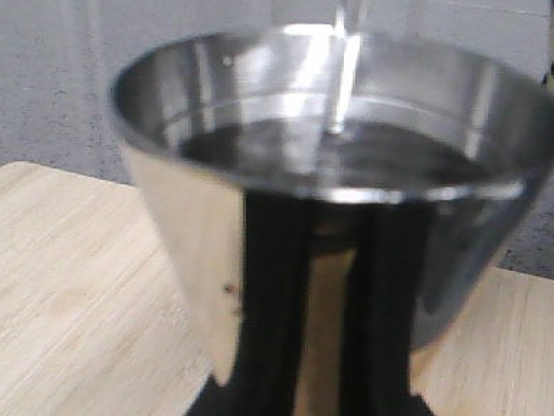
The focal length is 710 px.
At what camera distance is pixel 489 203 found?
0.075 metres

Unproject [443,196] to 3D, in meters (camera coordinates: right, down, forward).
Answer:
(0.016, -0.001, 0.069)

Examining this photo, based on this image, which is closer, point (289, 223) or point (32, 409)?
point (289, 223)

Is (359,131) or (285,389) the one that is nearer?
(285,389)

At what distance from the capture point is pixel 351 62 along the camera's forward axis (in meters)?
0.119

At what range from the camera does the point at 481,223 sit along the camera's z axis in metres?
0.075

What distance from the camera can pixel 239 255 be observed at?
73 millimetres

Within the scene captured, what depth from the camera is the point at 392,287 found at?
0.073 metres

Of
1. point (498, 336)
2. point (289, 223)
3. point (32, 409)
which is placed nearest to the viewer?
point (289, 223)

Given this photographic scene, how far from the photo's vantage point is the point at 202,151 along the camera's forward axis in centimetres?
11.0

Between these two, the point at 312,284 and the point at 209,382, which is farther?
the point at 209,382

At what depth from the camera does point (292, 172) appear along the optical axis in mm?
116

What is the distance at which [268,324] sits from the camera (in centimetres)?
7.7

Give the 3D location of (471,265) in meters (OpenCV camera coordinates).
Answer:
(0.022, 0.007, 0.081)

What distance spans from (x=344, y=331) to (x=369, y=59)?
0.060 meters

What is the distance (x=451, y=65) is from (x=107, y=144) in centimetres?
30.7

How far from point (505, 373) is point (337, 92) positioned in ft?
0.466

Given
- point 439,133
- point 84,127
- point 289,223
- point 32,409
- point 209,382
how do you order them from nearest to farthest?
point 289,223 < point 209,382 < point 439,133 < point 32,409 < point 84,127

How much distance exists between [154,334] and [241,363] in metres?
0.163

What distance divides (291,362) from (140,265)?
201 mm

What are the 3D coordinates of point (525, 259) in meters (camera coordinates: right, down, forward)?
(0.111, 0.023, 0.312)

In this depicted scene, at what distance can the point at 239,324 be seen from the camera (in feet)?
0.259
